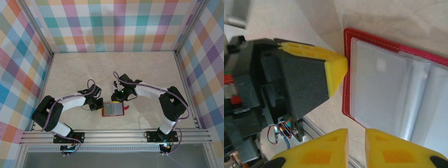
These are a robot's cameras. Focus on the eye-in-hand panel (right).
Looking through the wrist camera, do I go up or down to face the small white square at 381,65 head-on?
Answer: up
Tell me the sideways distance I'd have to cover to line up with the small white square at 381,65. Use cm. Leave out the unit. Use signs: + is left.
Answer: -2.1
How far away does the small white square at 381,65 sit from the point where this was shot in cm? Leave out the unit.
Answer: 14.7
